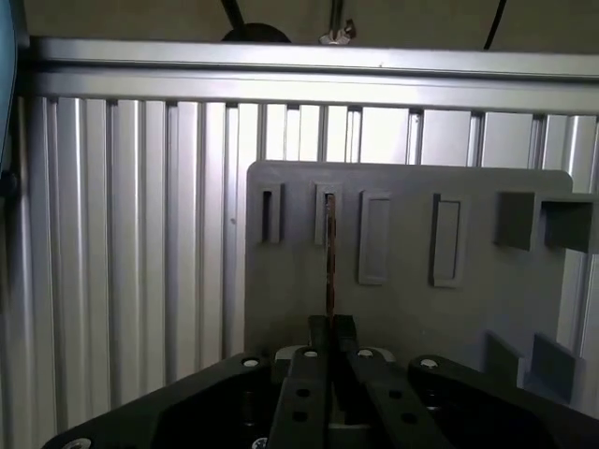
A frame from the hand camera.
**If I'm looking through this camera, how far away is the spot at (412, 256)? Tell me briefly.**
From the viewpoint of this photo, the spot at (412, 256) is 9.3 in away.

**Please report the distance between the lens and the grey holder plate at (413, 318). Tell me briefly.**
The depth of the grey holder plate at (413, 318) is 9.5 in.

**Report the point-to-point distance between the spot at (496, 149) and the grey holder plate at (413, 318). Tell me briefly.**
Between the spot at (496, 149) and the grey holder plate at (413, 318), the distance is 4.8 in.

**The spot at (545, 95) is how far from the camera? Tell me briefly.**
The spot at (545, 95) sits 9.2 in from the camera.

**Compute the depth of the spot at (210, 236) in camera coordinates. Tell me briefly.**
From the viewpoint of this photo, the spot at (210, 236) is 9.8 in away.

